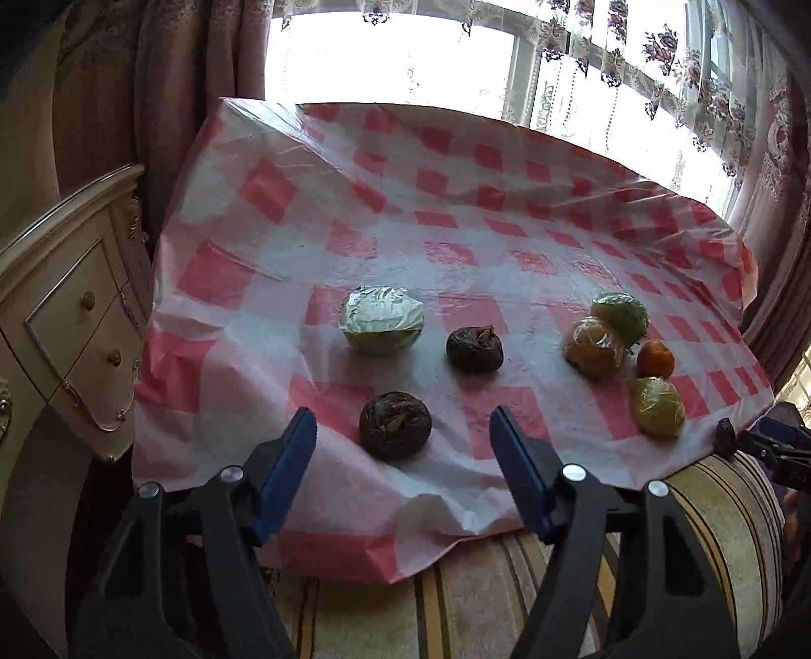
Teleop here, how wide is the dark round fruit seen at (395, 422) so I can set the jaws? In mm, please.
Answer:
Something like 39 millimetres.
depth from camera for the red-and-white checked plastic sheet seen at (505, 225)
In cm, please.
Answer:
Its depth is about 46.2 centimetres.
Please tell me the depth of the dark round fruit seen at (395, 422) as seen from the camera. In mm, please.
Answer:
Estimated at 159 millimetres.
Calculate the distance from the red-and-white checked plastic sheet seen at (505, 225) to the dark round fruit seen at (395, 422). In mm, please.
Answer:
Around 410 millimetres, point to point.
